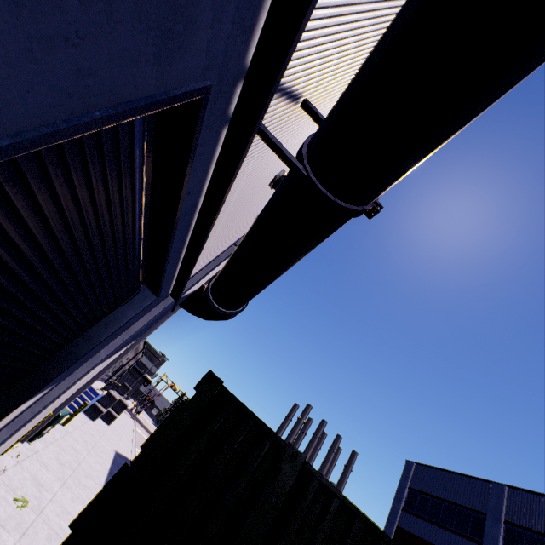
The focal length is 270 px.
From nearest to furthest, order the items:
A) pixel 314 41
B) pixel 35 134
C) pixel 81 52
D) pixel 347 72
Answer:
pixel 81 52
pixel 35 134
pixel 314 41
pixel 347 72

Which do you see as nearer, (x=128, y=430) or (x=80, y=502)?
(x=80, y=502)

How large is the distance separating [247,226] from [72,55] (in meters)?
6.78

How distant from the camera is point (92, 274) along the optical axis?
3.58 m

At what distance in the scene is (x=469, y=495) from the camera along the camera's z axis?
21.6m

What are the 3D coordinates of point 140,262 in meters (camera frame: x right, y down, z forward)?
(-2.26, -0.17, 4.65)

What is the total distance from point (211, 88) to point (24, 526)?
846cm

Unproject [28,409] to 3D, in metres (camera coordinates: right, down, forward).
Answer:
(-4.72, 2.65, 5.28)

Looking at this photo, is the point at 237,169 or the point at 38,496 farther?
the point at 38,496

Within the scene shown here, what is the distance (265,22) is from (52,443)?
13.7 m

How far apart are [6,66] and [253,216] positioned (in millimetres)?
6402

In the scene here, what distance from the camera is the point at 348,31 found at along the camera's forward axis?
2.98 meters

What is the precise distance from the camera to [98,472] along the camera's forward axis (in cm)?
1123

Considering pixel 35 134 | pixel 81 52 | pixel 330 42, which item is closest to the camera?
pixel 81 52

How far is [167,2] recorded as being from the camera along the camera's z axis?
4.24 ft

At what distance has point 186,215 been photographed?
3607 mm

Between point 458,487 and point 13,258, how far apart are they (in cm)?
3223

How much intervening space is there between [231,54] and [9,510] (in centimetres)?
870

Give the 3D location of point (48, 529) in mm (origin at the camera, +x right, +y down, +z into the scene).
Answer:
(-4841, 5539, 5879)

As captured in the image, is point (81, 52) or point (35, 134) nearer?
point (81, 52)

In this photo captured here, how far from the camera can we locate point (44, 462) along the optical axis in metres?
8.17

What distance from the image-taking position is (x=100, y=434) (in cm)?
1705

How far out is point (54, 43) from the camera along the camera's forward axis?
108 cm
